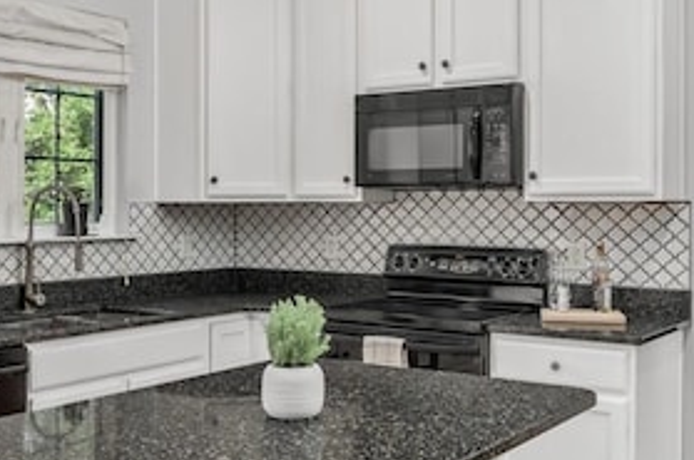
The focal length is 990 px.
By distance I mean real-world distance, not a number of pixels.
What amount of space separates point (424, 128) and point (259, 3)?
101cm

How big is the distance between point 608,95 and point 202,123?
1.76m

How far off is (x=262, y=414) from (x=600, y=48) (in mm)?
2243

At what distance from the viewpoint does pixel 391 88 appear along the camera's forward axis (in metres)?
4.21

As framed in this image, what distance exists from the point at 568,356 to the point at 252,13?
6.89 ft

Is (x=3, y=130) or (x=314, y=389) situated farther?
(x=3, y=130)

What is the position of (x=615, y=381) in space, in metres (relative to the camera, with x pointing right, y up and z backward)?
(0.89, -0.51, -3.35)

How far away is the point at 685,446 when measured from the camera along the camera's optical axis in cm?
385

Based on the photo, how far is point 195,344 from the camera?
402cm

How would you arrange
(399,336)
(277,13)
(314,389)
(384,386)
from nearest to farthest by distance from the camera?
(314,389) < (384,386) < (399,336) < (277,13)

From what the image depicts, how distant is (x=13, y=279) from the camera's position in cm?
391

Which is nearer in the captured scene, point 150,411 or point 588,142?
point 150,411

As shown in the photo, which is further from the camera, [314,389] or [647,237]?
[647,237]

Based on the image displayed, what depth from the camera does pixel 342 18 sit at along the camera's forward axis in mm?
4332

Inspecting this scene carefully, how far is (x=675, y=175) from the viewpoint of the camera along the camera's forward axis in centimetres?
365

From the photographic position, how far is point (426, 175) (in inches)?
159

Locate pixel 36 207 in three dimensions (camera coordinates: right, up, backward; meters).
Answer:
(-1.29, 0.09, -4.04)

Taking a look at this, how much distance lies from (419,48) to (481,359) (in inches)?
52.5

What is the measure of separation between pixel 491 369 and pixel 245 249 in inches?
73.6

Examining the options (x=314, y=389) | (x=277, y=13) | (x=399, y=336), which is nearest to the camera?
(x=314, y=389)

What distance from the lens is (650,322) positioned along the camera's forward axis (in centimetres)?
373

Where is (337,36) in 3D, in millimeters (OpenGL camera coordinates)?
(-47, 854, -4354)

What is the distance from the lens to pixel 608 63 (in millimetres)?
3687
